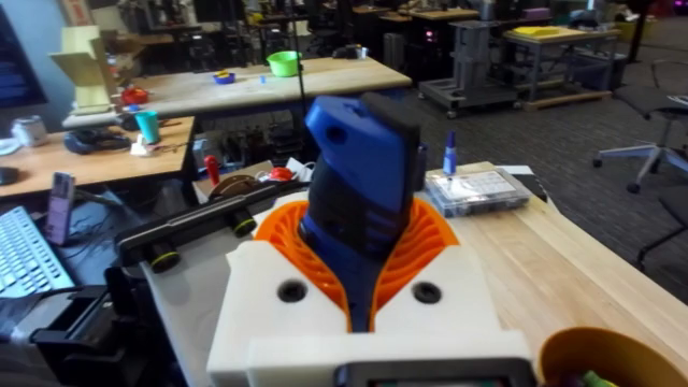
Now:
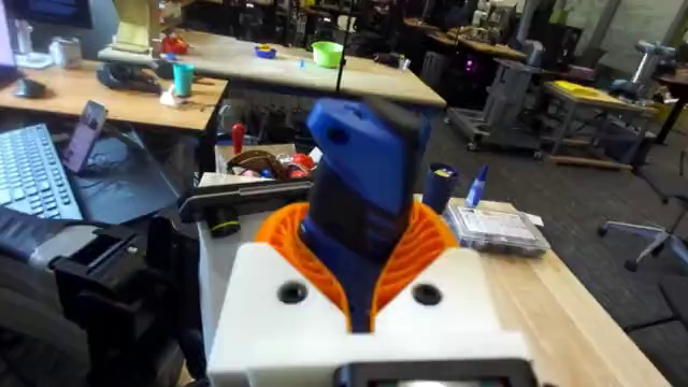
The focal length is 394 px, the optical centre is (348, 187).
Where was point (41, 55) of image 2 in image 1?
[6, 140]
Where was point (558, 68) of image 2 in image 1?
[513, 15]
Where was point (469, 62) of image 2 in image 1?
[428, 33]
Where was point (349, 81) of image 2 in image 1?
[313, 83]
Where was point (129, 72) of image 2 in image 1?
[95, 134]
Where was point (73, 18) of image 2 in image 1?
[27, 97]
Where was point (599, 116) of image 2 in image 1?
[566, 52]
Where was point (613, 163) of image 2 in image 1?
[592, 94]
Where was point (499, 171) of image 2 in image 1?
[483, 131]
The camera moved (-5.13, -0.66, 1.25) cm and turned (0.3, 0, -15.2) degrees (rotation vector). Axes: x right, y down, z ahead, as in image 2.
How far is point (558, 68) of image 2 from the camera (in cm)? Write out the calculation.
In image 1: (513, 15)
Lens distortion: small
Corrected for the turn = (513, 15) rotated by (-0.3, 0, 15.2) degrees = (552, 67)
Disparity in x = 552 - 558 = -6 px, too small to triangulate
Depth ≈ 404.0 cm
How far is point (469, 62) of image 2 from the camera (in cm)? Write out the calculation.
In image 1: (428, 33)
Lens distortion: small
Corrected for the turn = (428, 33) rotated by (-0.3, 0, 15.2) degrees = (465, 62)
Disparity in x = 465 - 469 = -4 px, too small to triangulate
Depth ≈ 459.2 cm
